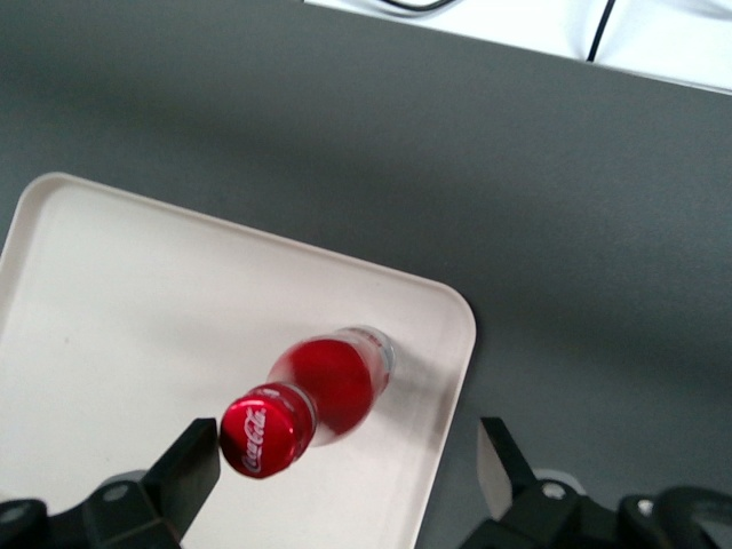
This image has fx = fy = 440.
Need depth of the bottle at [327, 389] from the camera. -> 18.7 centimetres
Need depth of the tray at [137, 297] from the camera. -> 34.4 centimetres
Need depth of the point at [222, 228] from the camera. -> 34.0 centimetres
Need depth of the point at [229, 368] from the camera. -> 33.1 centimetres
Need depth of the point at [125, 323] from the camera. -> 34.3 centimetres
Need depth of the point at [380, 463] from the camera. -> 31.4 centimetres
